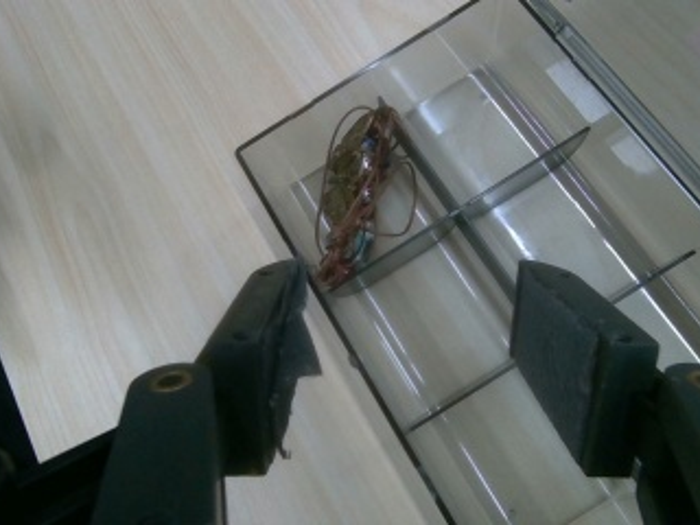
For the spot at pixel (677,337) versus the spot at pixel (197,130), closer to the camera is the spot at pixel (677,337).
A string stretched from the box wall located at (278,202) to the spot at pixel (499,243) would measure 10 centimeters.
From the spot at pixel (530,257) to the spot at pixel (197,130) it is 17 centimeters.
The distance from the camera to the box wall located at (278,202) is 22 centimeters.
From the lens, the spot at pixel (499,243) is about 20 centimeters away.
Given the spot at pixel (62,77) and the spot at pixel (27,414), the farther one from the lens is the spot at pixel (62,77).
